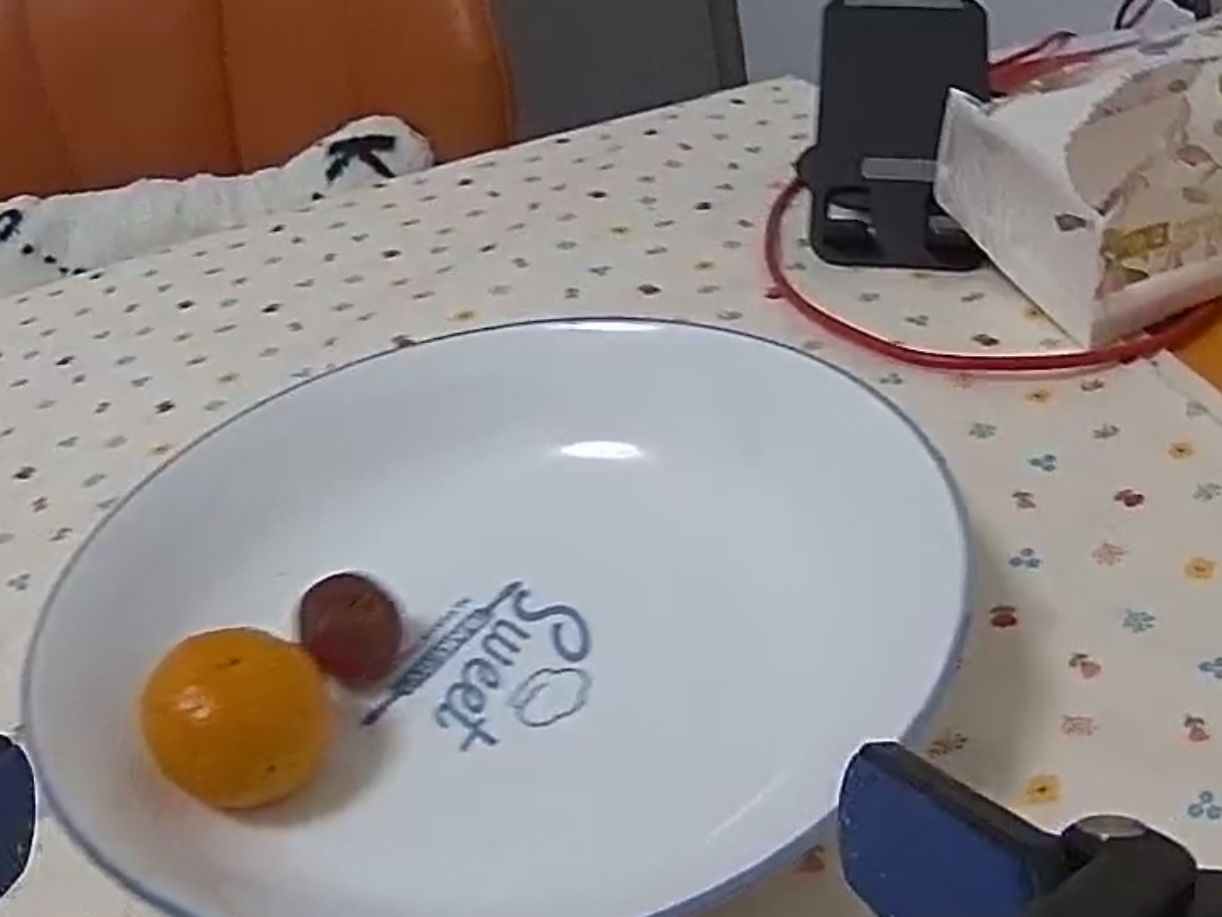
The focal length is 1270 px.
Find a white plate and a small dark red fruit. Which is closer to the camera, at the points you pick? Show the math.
White plate: at (735, 409), depth ≈ 31.7 cm
Small dark red fruit: at (351, 623), depth ≈ 28.7 cm
Compare the depths: 28.7 < 31.7
Closer: small dark red fruit
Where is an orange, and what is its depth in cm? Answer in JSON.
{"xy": [235, 716], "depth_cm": 25.2}
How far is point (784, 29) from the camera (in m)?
1.678
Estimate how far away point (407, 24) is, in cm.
77.3
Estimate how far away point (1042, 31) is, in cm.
108.5
